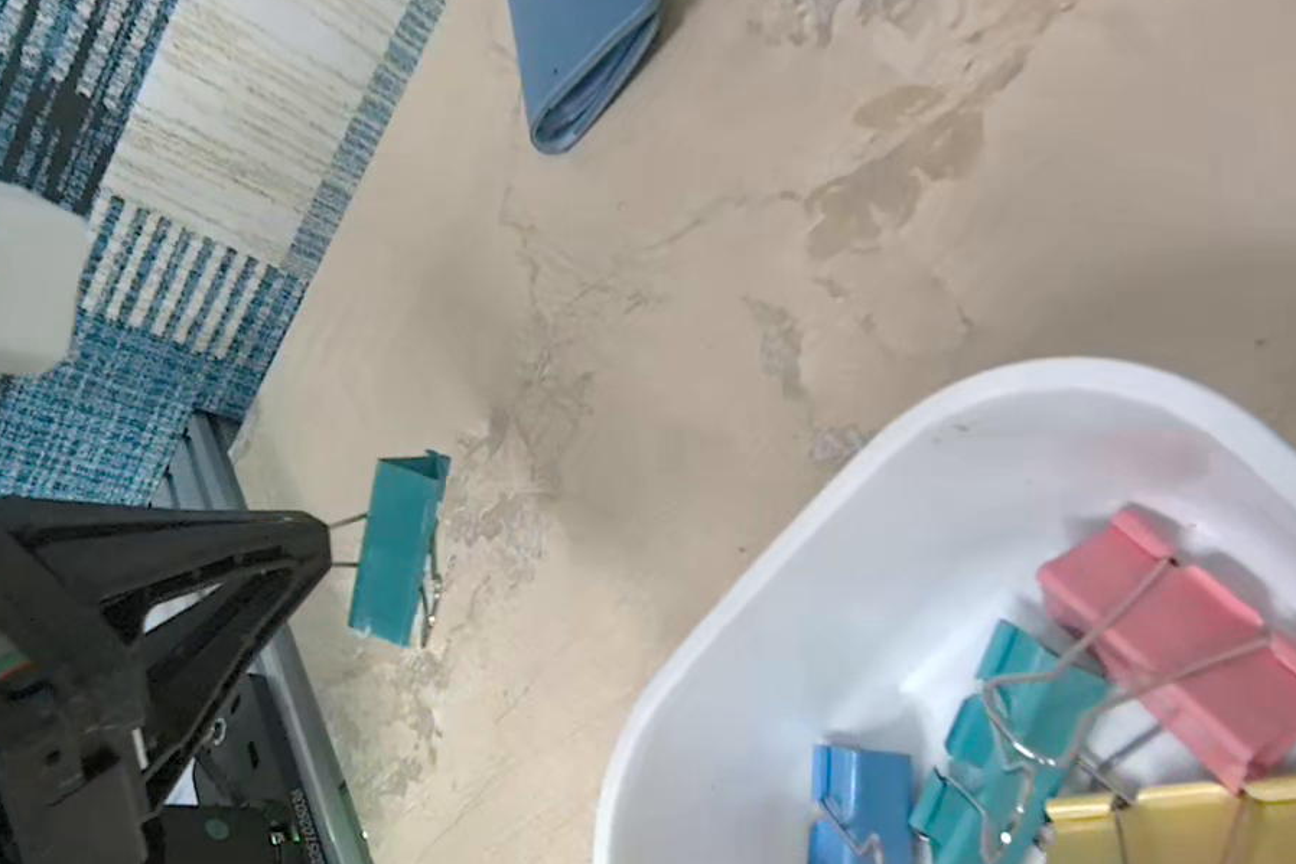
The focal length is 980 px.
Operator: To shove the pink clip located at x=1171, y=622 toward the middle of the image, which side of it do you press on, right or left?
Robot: Right.
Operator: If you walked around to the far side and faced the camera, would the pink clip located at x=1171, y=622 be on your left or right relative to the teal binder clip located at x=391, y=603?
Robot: Left.
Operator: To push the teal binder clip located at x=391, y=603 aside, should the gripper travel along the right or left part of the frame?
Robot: Left.
